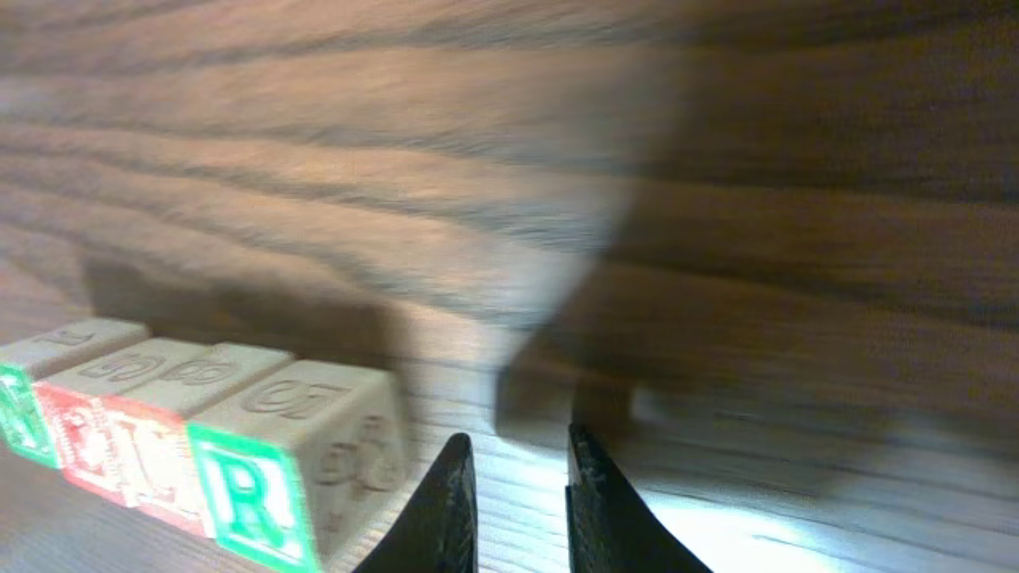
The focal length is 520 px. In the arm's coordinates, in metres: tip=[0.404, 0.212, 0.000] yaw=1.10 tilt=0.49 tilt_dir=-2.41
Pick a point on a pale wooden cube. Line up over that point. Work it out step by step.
Pale wooden cube: pixel (150, 411)
Where the gripper would land: (522, 450)
Offset right in the picture ~ -0.069 m
Offset up in the picture ~ 0.006 m
Picture right, in the arm's axes = (cos(yaw), sin(yaw)) = (cos(1.10), sin(1.10)) = (0.454, 0.891)
Picture up, in the arm's axes = (-sin(yaw), cos(yaw)) = (-0.891, 0.454)
Move = offset right * picture right + offset up * picture up = -0.069 * (0.454, 0.891) + 0.006 * (-0.891, 0.454) = (-0.037, -0.059) m
Target = tip + move = (0.404, 0.212) + (-0.037, -0.059) = (0.367, 0.153) m
Distance to move = sqrt((-0.037)**2 + (-0.059)**2) = 0.070 m
Already lined up (within 0.02 m)? 0.070 >= 0.02, so no
